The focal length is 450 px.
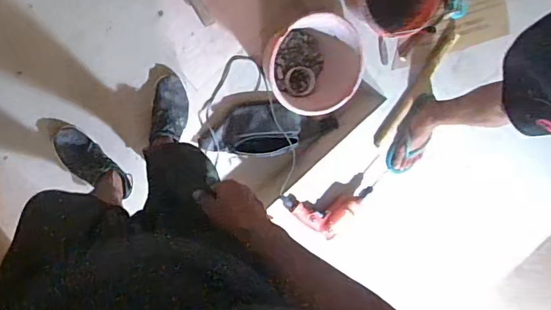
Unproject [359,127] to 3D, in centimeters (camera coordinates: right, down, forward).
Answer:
(25.1, -8.9, 147.2)

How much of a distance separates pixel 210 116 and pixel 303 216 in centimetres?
41.3

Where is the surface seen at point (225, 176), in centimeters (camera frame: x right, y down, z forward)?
(-16.6, 6.7, 145.2)

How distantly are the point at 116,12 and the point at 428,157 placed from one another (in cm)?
104.7

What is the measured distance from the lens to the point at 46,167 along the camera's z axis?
1.216 m

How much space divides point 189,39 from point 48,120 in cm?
47.9

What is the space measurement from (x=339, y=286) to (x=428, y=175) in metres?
1.082

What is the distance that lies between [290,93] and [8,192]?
2.909 feet

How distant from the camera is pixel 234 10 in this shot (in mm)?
1358

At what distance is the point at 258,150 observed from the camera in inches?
56.08

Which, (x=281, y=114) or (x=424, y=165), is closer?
(x=281, y=114)

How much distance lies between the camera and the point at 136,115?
1281 mm

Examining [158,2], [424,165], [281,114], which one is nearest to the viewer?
[158,2]

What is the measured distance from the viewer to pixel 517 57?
97.9 cm

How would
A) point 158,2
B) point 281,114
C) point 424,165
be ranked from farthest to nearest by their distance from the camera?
point 424,165
point 281,114
point 158,2

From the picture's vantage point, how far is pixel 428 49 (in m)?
1.470

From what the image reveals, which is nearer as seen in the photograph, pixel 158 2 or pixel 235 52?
pixel 158 2

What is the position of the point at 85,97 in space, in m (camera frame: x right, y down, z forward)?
(-0.548, -0.164, 1.223)

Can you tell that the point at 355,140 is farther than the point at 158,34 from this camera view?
Yes

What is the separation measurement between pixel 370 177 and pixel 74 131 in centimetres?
92.5

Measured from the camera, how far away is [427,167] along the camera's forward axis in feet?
5.010

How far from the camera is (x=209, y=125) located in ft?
4.569

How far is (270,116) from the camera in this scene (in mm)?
1396
